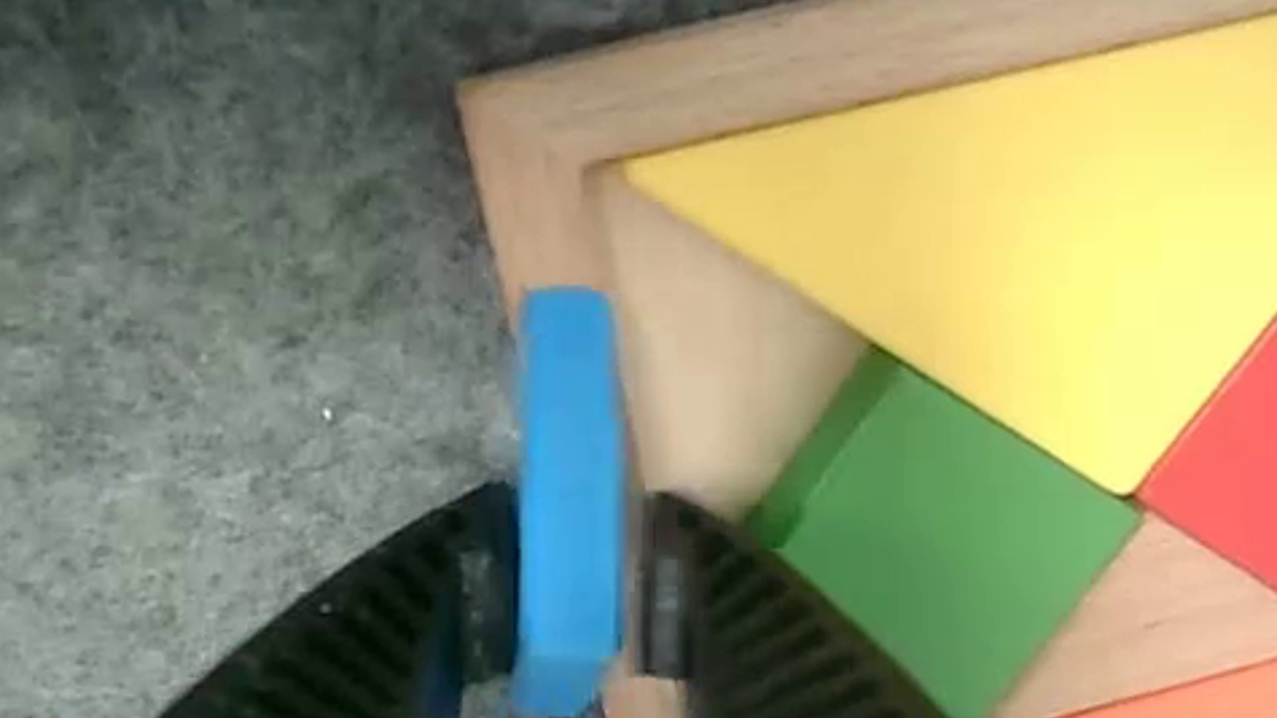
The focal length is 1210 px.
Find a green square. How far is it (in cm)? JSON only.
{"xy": [942, 536], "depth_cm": 13.3}
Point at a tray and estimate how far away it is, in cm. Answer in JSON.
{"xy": [541, 133], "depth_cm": 11.5}
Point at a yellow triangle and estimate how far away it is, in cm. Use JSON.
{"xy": [1076, 213], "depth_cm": 12.5}
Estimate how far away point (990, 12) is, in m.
0.118
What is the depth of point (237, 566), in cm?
13.2
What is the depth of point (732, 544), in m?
0.119
